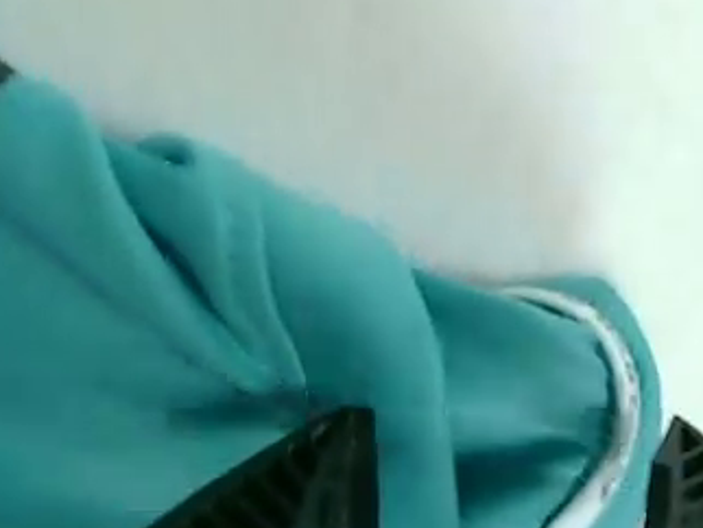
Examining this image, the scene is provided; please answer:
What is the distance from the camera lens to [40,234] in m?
0.12

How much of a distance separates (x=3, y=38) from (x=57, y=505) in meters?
0.06

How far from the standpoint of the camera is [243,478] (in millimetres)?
113

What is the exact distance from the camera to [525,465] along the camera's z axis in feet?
0.43

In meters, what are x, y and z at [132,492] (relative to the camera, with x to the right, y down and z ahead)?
(-0.028, 0.030, 0.129)

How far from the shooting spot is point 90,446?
0.13m

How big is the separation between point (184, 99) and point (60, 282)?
2.9 cm

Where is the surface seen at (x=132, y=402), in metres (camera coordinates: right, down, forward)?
(-0.028, 0.018, 0.130)

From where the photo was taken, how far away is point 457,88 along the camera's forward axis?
0.438ft

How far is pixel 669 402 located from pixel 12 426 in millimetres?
91

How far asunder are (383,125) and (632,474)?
2.33 inches

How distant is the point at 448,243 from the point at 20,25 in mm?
62

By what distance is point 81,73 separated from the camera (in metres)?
0.13

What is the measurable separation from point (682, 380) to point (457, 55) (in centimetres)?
5.8

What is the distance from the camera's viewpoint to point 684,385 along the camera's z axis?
142mm

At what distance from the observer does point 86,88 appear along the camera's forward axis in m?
0.13

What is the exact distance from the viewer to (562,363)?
0.424 ft

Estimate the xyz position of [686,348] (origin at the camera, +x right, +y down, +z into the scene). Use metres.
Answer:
(0.049, 0.012, 0.141)
